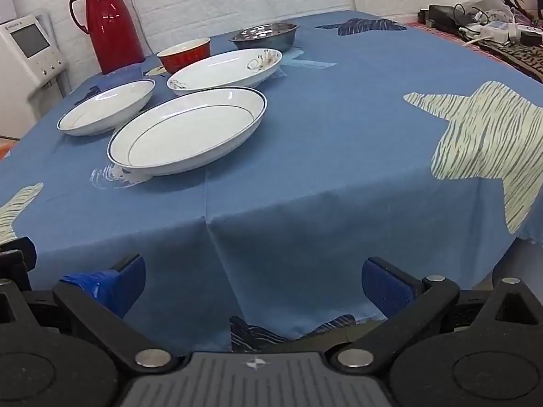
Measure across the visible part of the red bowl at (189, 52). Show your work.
Real size ≈ 9.8 cm
Edges: (162, 64), (210, 42)
Apparent size = √((210 − 162)² + (64 − 42)²) = 53 px
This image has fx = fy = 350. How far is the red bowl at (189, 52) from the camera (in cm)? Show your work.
Depth = focal length × real size / apparent size = 350 × 9.8 / 53 = 64.7 cm
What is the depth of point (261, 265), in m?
0.274
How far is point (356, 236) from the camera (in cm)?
27.1
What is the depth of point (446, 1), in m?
1.002
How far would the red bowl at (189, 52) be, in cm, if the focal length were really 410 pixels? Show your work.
Depth = focal length × real size / apparent size = 410 × 9.8 / 53 = 75.8 cm
